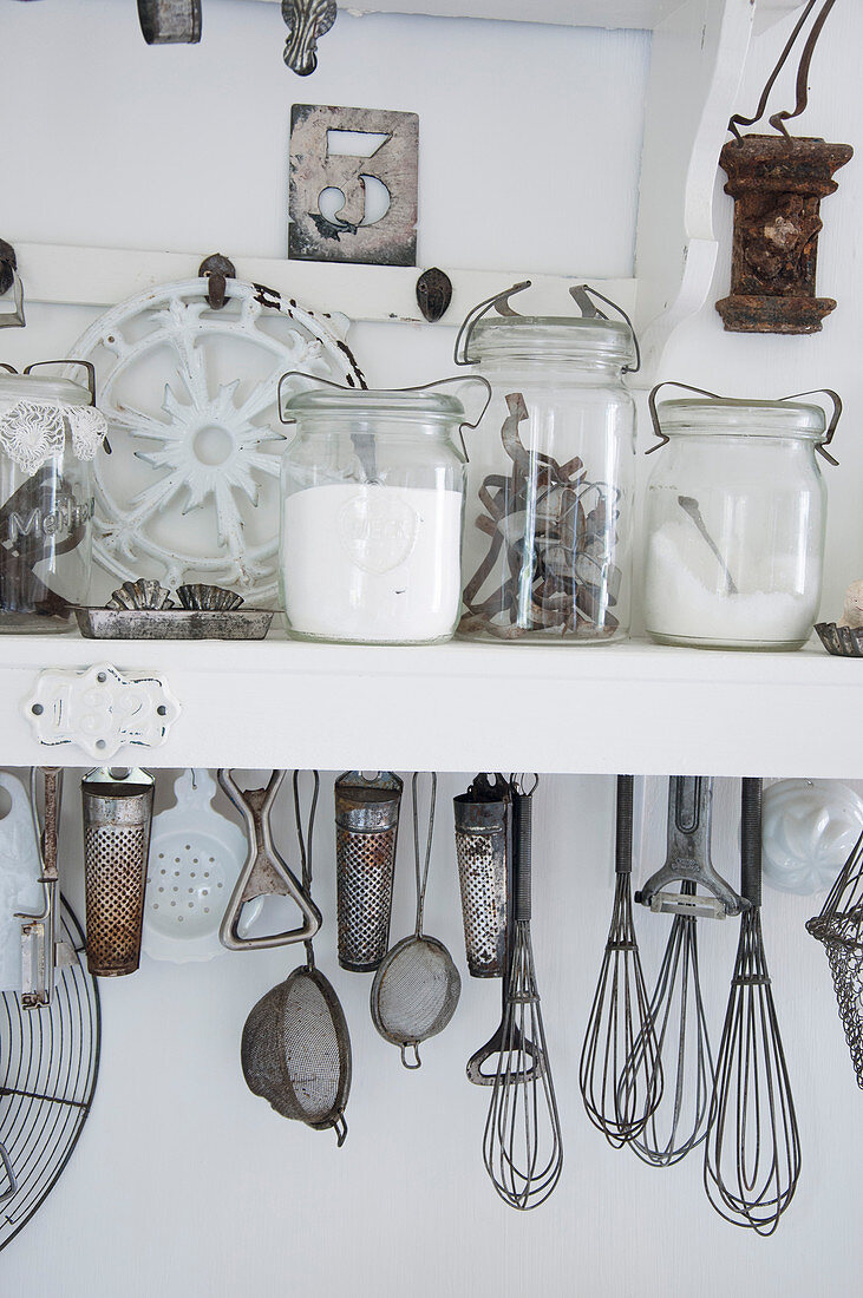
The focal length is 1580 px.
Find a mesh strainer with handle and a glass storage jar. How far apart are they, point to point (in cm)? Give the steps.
Mesh strainer with handle: pixel (300, 1030), depth ≈ 92.8 cm
Glass storage jar: pixel (550, 480), depth ≈ 84.4 cm
Offset in the image plane ≈ 34.4 cm
Depth offset = 92.8 - 84.4 = 8.4 cm
Total distance = √(offset in the image plane² + depth offset²) = √(34.4² + 8.4²) = 35.4 cm
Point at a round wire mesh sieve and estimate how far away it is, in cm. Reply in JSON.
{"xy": [416, 968], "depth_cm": 93.5}
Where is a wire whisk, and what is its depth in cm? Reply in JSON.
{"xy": [752, 1072], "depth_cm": 100.5}
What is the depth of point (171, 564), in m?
0.927
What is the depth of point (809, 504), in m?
0.867
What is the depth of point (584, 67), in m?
0.949
